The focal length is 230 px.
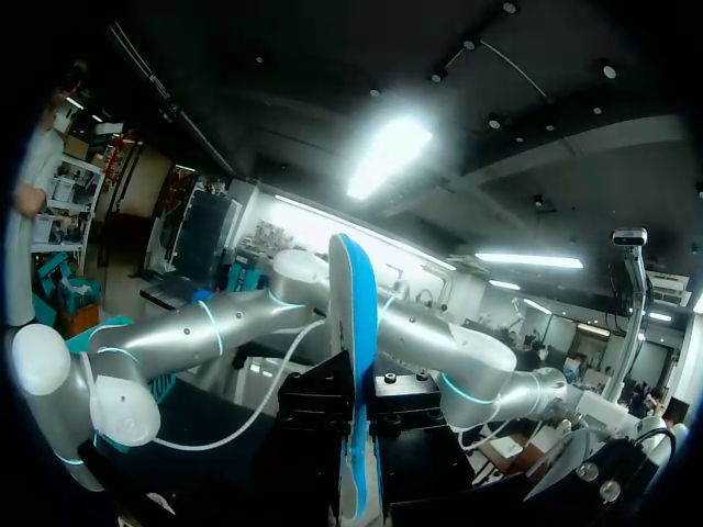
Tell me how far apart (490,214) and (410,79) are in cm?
291.1

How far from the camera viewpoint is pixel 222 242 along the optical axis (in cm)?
166.8

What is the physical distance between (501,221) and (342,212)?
11.880 ft

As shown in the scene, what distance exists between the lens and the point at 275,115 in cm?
275.4

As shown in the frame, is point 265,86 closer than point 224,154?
Yes

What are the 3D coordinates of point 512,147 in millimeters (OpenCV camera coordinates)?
(1491, -1238, 1694)

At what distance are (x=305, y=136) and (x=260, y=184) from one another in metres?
2.607

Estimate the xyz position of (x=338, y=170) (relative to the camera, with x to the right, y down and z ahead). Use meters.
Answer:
(-0.440, -1.919, 4.074)

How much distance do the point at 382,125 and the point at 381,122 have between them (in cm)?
5.7

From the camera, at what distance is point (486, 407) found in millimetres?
329

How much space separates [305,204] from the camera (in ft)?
17.599

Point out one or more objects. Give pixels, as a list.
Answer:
- insole (354,331)

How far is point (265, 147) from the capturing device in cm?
387.9

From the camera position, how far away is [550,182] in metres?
2.149

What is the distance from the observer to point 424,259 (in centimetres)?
596.5

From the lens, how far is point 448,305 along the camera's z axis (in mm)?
6007

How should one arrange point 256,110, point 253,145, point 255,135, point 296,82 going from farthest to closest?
point 253,145 > point 255,135 > point 256,110 > point 296,82

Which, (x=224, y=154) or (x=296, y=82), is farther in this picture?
(x=224, y=154)
